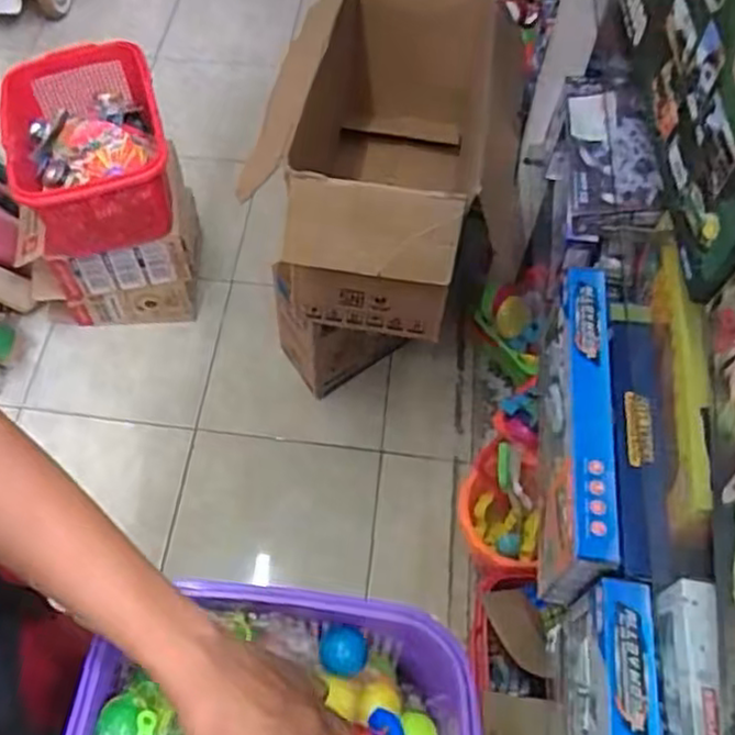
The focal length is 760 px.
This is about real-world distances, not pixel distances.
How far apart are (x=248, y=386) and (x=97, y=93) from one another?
0.668 m

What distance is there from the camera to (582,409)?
0.833 meters

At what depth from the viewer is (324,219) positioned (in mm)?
1120

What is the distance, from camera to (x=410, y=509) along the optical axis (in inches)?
61.35

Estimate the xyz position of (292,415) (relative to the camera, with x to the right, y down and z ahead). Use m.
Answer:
(-0.163, 0.096, 1.578)

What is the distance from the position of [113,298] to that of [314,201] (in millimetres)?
698

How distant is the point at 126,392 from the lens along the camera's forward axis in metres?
1.607

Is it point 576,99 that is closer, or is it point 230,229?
point 576,99

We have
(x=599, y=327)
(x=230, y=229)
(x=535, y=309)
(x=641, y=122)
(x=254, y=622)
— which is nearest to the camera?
(x=254, y=622)

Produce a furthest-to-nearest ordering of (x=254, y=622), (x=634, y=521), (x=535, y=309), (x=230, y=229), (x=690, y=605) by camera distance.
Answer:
1. (x=230, y=229)
2. (x=535, y=309)
3. (x=634, y=521)
4. (x=690, y=605)
5. (x=254, y=622)

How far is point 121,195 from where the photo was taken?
1269mm

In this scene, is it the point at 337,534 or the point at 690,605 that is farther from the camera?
the point at 337,534

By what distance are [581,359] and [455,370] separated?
2.674 feet

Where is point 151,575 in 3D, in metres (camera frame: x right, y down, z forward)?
(-0.142, 0.133, 0.485)

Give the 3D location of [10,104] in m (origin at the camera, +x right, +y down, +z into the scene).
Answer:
(-0.708, -0.521, 1.407)

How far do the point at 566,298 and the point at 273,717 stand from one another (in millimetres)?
612

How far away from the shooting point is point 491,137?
1463 millimetres

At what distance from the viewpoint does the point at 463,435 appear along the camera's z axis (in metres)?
1.589

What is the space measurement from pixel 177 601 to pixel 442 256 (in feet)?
2.357

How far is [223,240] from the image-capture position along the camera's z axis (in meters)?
2.033

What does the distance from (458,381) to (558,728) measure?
74.4 cm

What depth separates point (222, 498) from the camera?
160.7cm

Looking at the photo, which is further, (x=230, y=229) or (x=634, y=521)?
(x=230, y=229)
